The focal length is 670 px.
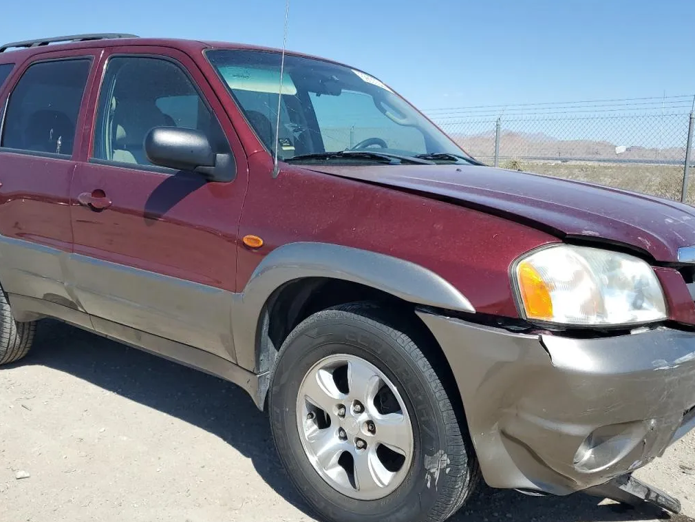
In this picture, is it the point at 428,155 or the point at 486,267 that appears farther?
the point at 428,155

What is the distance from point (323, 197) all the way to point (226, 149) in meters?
0.60

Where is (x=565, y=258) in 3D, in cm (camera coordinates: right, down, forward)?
(67, -1, 211)

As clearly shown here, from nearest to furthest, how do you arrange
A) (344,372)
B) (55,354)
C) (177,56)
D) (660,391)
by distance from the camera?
(660,391)
(344,372)
(177,56)
(55,354)

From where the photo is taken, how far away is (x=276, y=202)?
8.80 feet

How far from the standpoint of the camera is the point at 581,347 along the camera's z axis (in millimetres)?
2037

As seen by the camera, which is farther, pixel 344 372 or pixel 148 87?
pixel 148 87

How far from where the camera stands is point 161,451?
3.24 m

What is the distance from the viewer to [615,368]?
79.8 inches

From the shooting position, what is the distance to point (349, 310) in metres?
2.49

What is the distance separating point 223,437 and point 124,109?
5.71 ft

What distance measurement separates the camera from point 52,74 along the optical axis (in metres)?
3.83

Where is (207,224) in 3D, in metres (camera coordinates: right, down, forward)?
(-0.60, -0.16, 2.86)

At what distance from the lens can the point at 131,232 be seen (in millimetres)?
3148

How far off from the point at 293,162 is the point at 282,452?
1206 mm

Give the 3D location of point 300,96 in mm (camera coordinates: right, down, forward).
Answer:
(-236, -819, 3370)

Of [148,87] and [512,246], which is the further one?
[148,87]

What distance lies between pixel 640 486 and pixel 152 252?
2.28m

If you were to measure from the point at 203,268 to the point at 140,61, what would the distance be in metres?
1.20

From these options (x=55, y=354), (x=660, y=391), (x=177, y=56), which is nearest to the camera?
(x=660, y=391)

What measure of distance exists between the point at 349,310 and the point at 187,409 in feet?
5.51

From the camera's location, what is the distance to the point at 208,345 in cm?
300

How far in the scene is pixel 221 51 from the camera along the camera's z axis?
3.26m
